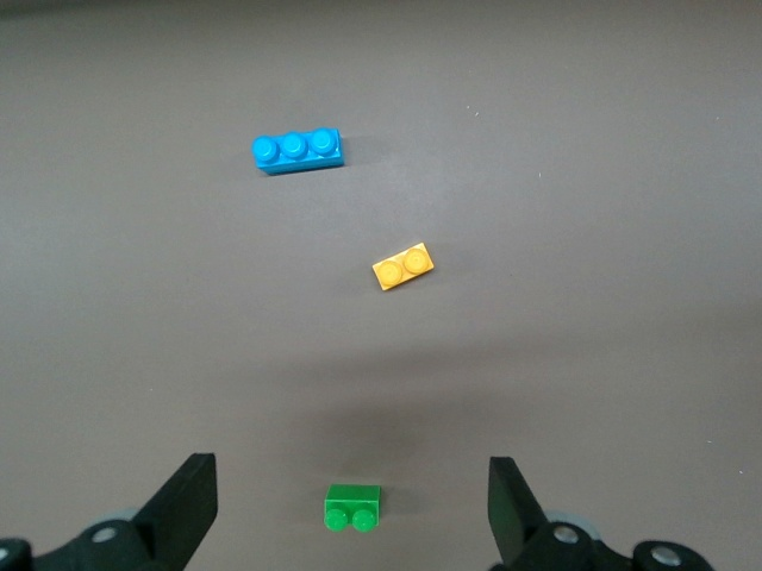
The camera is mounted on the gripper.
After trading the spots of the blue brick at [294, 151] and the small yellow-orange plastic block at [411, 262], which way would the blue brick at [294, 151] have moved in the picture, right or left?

right

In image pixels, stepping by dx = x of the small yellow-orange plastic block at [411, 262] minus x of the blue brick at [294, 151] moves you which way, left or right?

right

